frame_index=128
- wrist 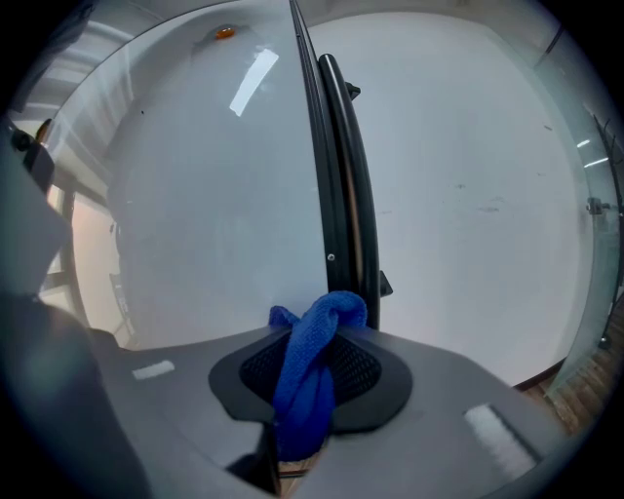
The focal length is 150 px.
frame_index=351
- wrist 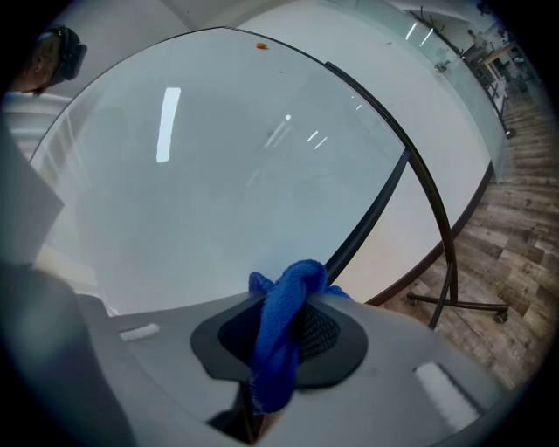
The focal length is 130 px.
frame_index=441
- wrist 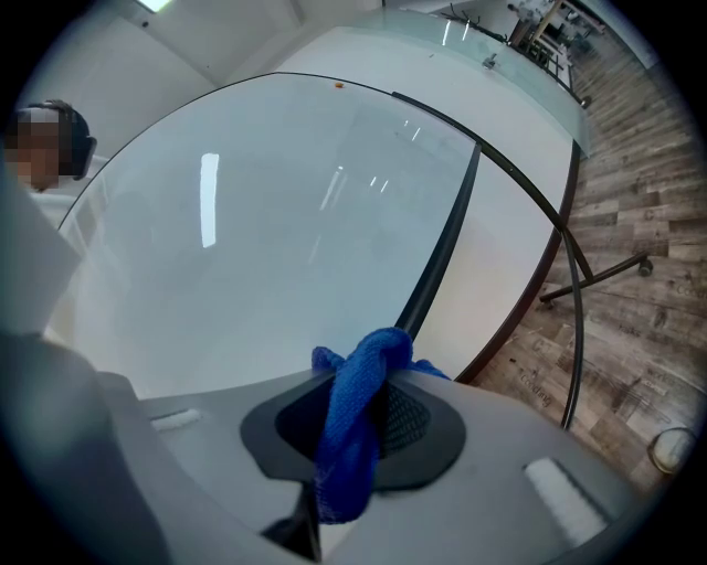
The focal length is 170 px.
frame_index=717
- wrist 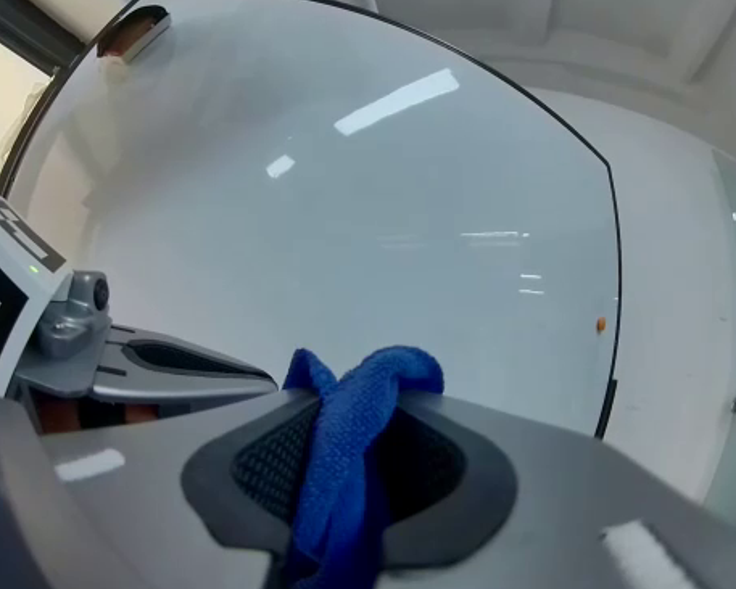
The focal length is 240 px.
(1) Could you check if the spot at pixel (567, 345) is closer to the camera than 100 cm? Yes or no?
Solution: yes
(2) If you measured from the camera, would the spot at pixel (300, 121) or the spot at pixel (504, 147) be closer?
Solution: spot at pixel (300, 121)
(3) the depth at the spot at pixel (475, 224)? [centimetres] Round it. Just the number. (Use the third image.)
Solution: 70
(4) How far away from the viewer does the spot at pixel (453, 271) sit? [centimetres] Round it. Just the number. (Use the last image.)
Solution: 34
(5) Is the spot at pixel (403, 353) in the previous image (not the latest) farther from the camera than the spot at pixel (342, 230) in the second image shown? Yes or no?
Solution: no
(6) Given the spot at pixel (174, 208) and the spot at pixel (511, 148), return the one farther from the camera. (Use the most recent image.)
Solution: spot at pixel (511, 148)
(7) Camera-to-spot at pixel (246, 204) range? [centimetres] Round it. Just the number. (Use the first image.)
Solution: 11
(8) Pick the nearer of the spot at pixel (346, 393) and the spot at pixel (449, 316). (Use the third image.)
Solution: spot at pixel (346, 393)
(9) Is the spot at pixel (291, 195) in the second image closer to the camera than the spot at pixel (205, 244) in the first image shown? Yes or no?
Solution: no
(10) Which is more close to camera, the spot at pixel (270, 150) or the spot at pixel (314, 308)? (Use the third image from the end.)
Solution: spot at pixel (314, 308)
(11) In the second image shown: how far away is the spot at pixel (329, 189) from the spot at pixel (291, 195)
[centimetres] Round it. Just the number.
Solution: 5
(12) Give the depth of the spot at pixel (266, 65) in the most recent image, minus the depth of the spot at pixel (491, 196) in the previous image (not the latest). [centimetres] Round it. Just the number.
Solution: -42
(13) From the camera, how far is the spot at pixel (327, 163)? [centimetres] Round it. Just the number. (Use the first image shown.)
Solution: 11
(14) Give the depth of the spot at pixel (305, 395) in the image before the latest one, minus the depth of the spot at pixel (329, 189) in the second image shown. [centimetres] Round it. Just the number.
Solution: -8
